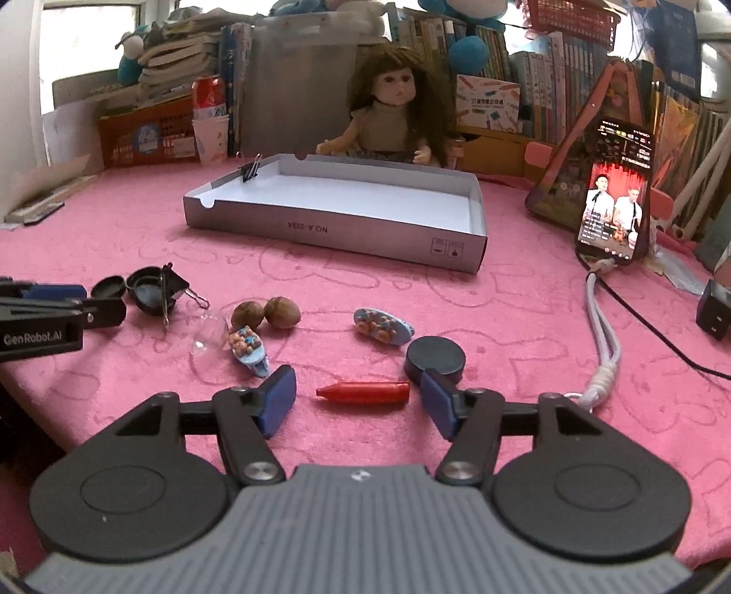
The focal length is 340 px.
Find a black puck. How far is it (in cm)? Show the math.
Location: (440, 353)
Endpoints: (404, 361), (465, 359)
Size in pixels = √((465 − 404)² + (361 − 359)²) = 61 px
Actual size ≈ 3.3 cm
Depth = focal length × actual size / size in pixels = 340 × 3.3 / 61 = 18.4 cm
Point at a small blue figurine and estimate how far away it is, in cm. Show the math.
Location: (377, 324)
Endpoints: (353, 314), (411, 338)
Size in pixels = √((411 − 353)² + (338 − 314)²) = 63 px
Actual size ≈ 3.9 cm
Depth = focal length × actual size / size in pixels = 340 × 3.9 / 63 = 21.0 cm
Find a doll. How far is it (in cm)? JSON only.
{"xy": [399, 106], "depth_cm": 48.0}
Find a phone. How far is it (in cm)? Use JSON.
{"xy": [615, 219], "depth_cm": 30.3}
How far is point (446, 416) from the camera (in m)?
0.097
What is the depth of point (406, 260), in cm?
29.0
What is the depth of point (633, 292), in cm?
27.0
